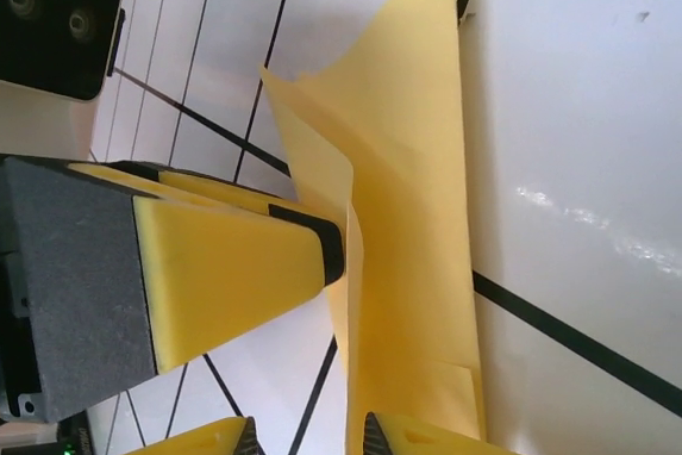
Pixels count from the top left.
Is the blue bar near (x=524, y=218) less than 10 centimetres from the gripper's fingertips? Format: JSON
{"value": null}
